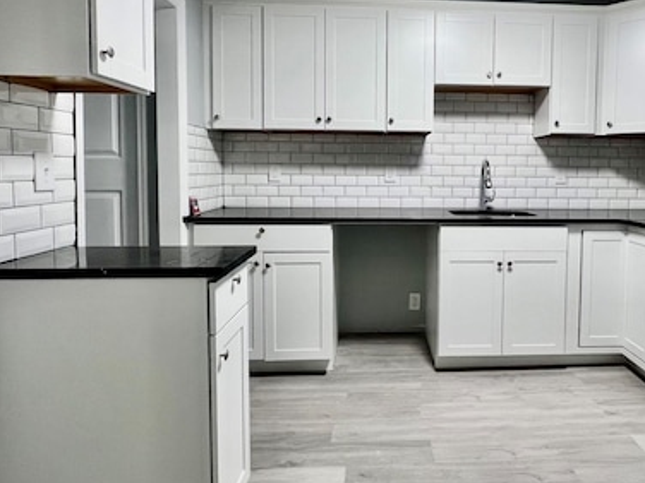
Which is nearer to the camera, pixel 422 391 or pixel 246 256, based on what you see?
pixel 246 256

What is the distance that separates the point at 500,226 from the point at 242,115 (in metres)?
1.67

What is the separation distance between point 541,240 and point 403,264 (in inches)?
39.9

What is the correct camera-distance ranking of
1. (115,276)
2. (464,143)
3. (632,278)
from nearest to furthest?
(115,276)
(632,278)
(464,143)

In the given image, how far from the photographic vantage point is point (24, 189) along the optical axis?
5.41 ft

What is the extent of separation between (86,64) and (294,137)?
6.59ft

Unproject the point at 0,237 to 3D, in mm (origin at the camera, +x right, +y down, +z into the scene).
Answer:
(-879, -25, 1569)

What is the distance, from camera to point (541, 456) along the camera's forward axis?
202cm

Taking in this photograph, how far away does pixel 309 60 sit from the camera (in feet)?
9.67

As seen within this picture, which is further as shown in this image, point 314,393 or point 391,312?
point 391,312

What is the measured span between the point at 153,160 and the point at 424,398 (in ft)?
6.19

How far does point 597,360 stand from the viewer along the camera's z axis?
2.82m

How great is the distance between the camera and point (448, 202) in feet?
10.9

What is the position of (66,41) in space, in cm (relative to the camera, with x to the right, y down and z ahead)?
(-65, -52, 136)

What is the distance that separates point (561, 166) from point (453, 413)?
1.86 metres

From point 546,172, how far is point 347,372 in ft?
6.14

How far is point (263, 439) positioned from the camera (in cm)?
233

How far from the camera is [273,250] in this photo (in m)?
2.86

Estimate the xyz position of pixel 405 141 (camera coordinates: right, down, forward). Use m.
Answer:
(0.57, -0.68, 3.27)

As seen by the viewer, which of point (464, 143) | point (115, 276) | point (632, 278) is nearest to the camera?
point (115, 276)

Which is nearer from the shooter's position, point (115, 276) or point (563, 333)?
point (115, 276)

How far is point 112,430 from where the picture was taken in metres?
1.56

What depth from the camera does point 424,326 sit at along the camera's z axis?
3.49 m
